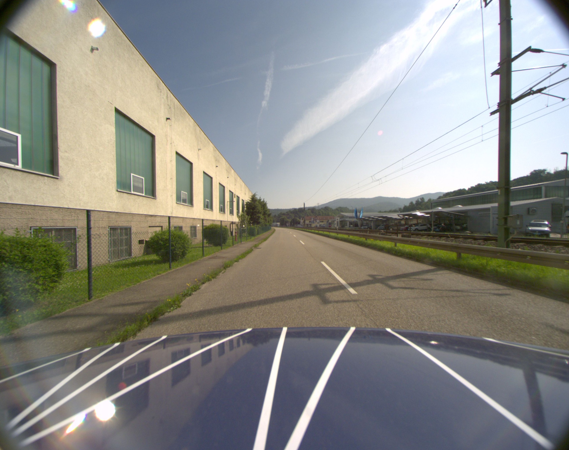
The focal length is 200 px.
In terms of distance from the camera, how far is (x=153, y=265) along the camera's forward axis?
829cm

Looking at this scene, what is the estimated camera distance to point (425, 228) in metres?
39.9

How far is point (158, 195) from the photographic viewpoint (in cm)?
1301

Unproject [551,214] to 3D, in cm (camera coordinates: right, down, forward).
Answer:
(3695, -142, 2759)

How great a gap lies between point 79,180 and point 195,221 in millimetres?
10681

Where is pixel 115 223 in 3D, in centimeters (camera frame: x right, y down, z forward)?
(-795, -7, 949)

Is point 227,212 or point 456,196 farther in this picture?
point 456,196

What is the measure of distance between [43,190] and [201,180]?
14.0 metres

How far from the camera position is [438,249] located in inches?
300

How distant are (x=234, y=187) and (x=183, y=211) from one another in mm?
19571

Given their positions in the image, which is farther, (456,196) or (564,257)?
(456,196)

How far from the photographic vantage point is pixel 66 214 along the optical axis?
288 inches

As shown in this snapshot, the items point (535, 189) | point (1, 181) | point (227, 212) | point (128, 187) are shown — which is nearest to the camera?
point (1, 181)

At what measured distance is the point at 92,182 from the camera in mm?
8393

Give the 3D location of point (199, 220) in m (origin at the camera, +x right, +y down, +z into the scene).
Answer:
(-8.22, -0.46, 19.34)

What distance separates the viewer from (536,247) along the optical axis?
8.45m

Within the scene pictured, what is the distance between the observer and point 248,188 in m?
51.8

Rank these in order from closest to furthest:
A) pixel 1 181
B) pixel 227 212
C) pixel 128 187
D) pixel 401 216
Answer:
pixel 1 181 → pixel 128 187 → pixel 227 212 → pixel 401 216

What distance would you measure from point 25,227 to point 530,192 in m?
59.3

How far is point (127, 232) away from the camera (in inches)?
408

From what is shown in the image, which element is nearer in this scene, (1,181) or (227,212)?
(1,181)

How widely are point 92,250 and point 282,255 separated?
27.4 ft

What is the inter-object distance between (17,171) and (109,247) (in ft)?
13.5
